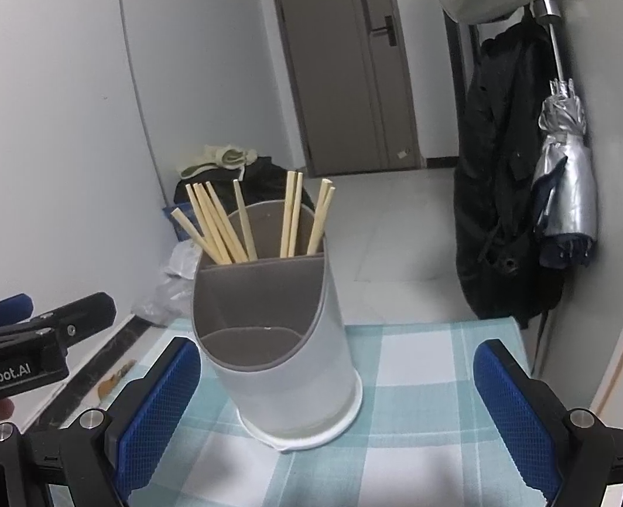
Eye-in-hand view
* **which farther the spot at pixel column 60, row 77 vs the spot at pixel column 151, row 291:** spot at pixel column 151, row 291
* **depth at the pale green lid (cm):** no pale green lid in view
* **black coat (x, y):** column 506, row 186
